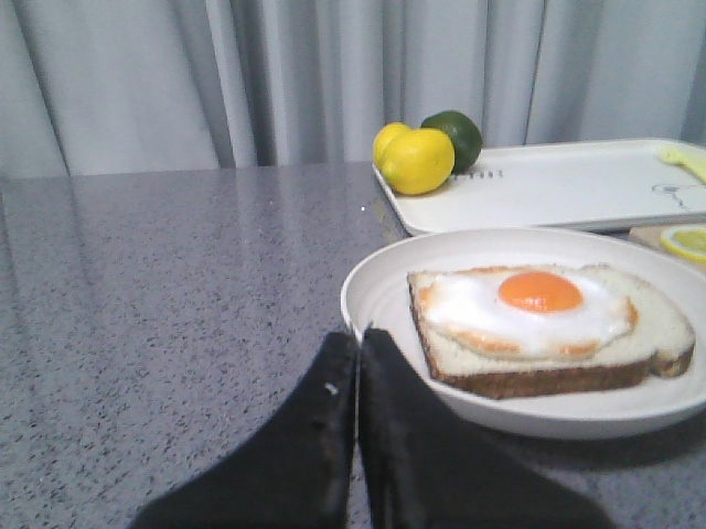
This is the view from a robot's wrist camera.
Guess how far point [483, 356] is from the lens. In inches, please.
9.9 inches
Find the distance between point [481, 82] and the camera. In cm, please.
68.4 centimetres
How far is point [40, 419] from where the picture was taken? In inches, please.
10.0 inches
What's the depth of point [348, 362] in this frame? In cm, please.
10.5 centimetres
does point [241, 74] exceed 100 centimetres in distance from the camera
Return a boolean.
False
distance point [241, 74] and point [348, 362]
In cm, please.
63.2 centimetres
